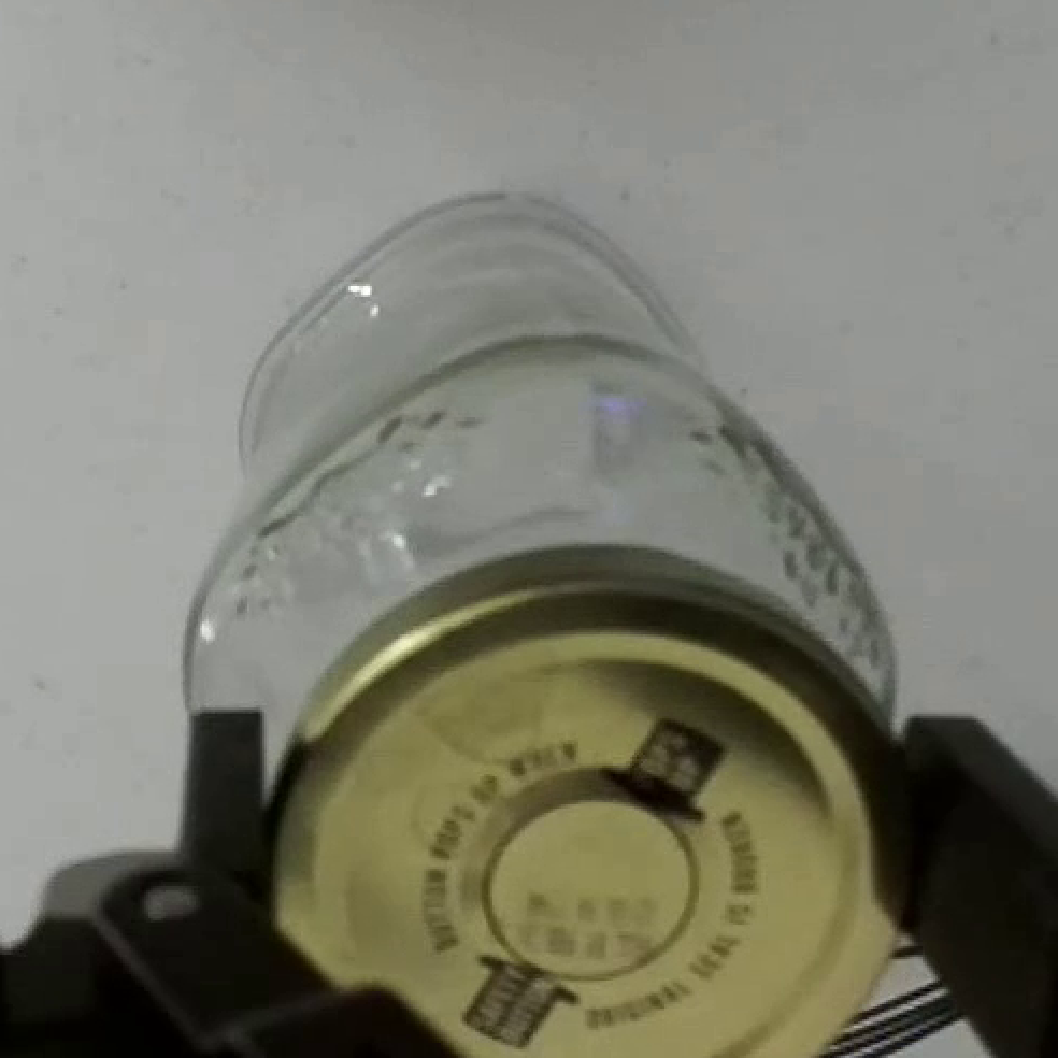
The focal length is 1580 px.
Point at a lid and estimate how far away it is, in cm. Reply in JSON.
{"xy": [585, 798], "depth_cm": 15.9}
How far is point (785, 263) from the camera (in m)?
0.302
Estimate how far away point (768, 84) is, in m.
0.290
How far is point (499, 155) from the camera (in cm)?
29.7
